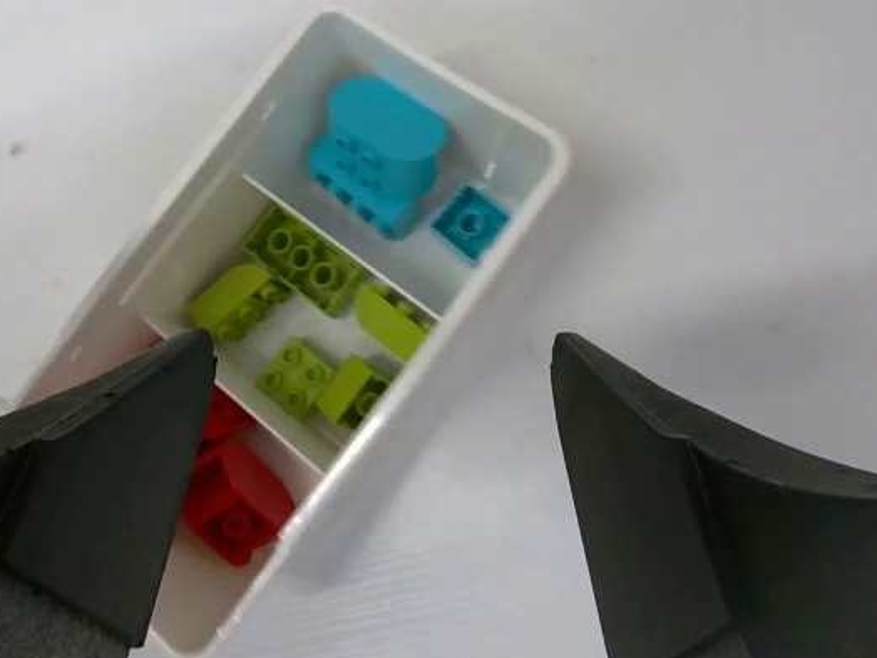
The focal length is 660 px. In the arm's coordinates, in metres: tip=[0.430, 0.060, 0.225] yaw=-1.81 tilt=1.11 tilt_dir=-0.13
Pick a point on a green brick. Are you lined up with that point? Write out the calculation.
Green brick: at (302, 260)
Spot straight below the gripper: (479, 386)
Offset right in the picture: about -0.093 m
Offset up in the picture: about 0.067 m
Picture right, in the arm's axes = (cos(yaw), sin(yaw)) = (cos(-1.81), sin(-1.81)) = (-0.237, -0.972)
Picture up, in the arm's axes = (-sin(yaw), cos(yaw)) = (0.972, -0.237)
Move = offset right * picture right + offset up * picture up = -0.093 * (-0.237, -0.972) + 0.067 * (0.972, -0.237) = (0.087, 0.075) m
Goal = tip + move = (0.430, 0.060) + (0.087, 0.075) = (0.517, 0.135) m
Length of the move = sqrt(0.087^2 + 0.075^2) = 0.115 m
Lined up (within 0.02 m)? 0.115 >= 0.02, so no
